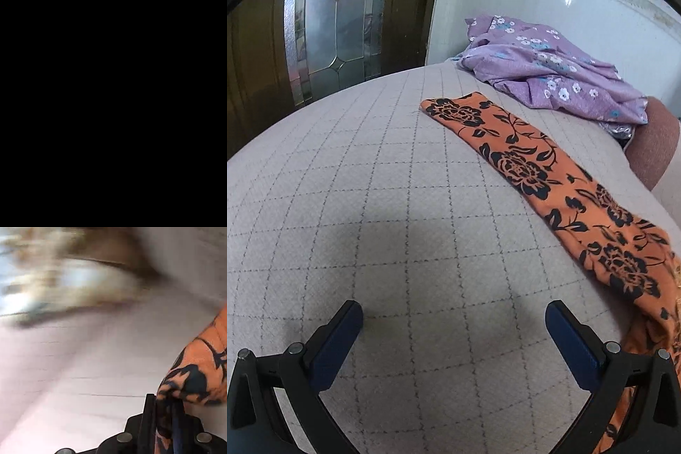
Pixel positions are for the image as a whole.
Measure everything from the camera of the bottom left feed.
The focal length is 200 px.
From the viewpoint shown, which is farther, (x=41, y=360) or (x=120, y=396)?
(x=41, y=360)

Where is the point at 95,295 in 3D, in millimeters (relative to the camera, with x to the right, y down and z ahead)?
(-41, -97, 426)

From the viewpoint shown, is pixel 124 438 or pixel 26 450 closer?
pixel 124 438

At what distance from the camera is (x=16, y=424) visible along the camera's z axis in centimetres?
48.0

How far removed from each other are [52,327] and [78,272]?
0.137m

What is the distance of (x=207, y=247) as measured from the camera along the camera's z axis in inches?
8.64

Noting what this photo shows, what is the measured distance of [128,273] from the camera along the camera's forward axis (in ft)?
1.418

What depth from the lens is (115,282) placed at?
0.426 metres

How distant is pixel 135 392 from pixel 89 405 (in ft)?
0.319

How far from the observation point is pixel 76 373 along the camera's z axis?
41.9 centimetres

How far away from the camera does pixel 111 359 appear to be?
0.366 m

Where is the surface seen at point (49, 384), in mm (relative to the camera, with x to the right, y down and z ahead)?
(-171, 109, 486)

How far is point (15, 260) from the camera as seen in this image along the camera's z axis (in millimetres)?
496

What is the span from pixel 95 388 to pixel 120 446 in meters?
0.277

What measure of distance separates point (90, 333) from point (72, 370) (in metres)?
0.098

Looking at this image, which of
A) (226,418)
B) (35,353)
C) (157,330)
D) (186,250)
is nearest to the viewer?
(226,418)

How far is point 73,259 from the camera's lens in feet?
1.388

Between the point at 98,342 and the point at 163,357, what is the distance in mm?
185

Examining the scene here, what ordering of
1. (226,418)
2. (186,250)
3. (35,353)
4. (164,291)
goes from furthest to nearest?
(35,353) > (164,291) > (186,250) > (226,418)

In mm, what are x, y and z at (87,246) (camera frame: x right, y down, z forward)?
(-67, -208, 407)

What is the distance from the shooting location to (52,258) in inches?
16.17

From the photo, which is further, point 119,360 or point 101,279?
point 101,279

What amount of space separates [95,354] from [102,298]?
0.123 meters
